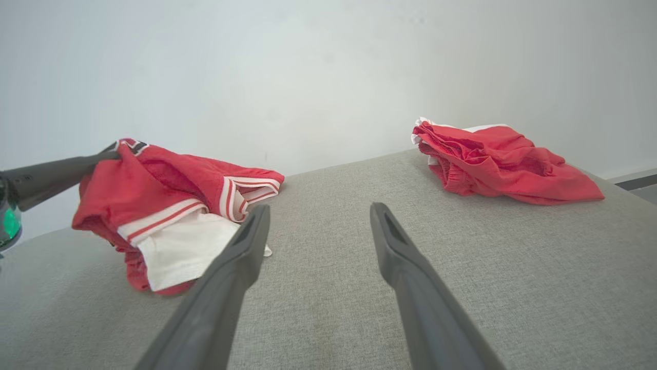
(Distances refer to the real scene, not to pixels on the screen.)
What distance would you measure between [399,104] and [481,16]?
0.22 m

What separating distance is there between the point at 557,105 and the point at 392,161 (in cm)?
49.1

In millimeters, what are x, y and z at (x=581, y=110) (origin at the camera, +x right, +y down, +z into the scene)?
(616, -227, 583)

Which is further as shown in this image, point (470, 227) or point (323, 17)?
point (323, 17)

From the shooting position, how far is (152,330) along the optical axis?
21.4cm

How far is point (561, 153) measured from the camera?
0.64 meters

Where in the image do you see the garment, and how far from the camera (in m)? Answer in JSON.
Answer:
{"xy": [154, 205], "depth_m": 0.230}

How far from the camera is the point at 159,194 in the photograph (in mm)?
238

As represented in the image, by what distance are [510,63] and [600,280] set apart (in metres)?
0.54

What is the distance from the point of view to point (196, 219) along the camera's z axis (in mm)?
256

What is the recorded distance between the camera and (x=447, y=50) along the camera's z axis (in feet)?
1.69

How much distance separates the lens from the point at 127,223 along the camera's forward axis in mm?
210

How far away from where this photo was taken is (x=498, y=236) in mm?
234

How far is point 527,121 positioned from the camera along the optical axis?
0.59 meters

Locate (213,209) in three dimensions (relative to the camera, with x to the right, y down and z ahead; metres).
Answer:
(-0.129, 0.007, 0.273)

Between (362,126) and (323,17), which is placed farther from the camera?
(362,126)

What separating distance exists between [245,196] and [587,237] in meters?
0.39

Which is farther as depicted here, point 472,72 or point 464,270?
point 472,72
